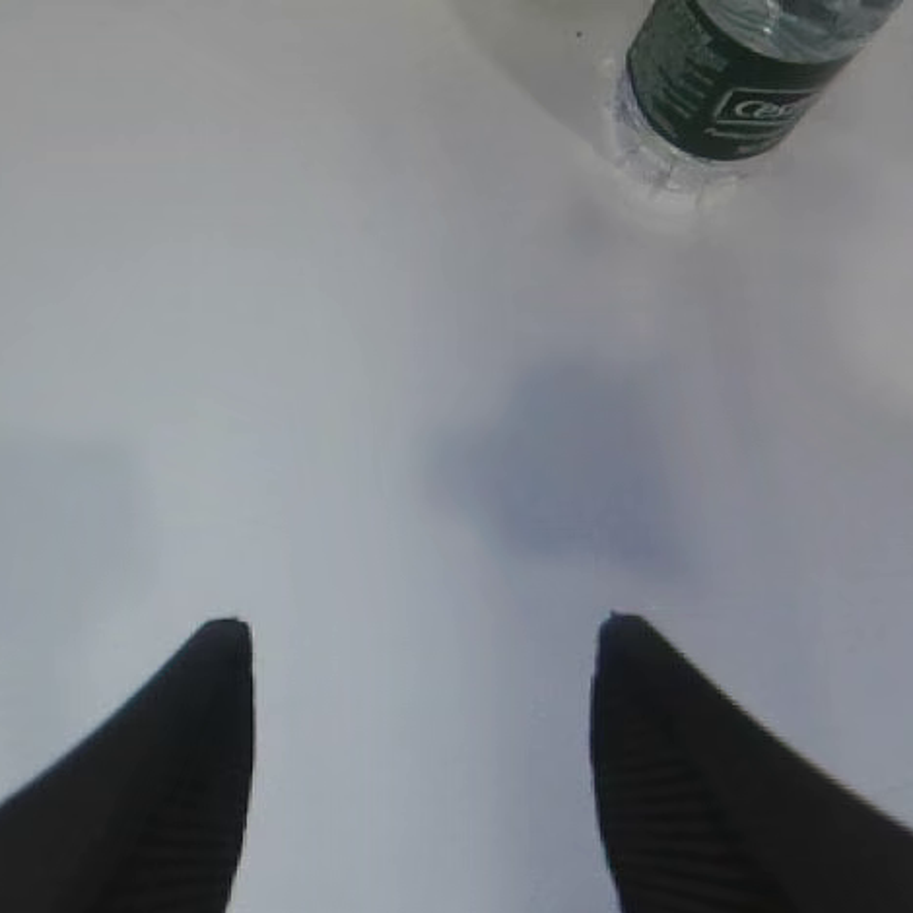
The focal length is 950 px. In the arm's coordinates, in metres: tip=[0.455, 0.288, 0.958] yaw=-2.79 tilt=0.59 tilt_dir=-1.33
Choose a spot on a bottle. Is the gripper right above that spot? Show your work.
Bottle: at (723, 76)
Going straight down, the gripper lands at: (369, 663)
Error right in the picture ≈ 0.095 m
Error up in the picture ≈ 0.165 m
Picture right, in the arm's axes = (cos(yaw), sin(yaw)) = (cos(-2.79), sin(-2.79)) = (-0.939, -0.344)
Picture up, in the arm's axes = (-sin(yaw), cos(yaw)) = (0.344, -0.939)
Move = error right × picture right + error up × picture up = 0.095 × (-0.939, -0.344) + 0.165 × (0.344, -0.939) = (-0.032, -0.188) m
Target = tip + move = (0.455, 0.288) + (-0.032, -0.188) = (0.423, 0.100) m
Length of the move = √((-0.032)² + (-0.188)²) = 0.191 m
Lined up (within 0.02 m)? 0.191 ≥ 0.02, so no
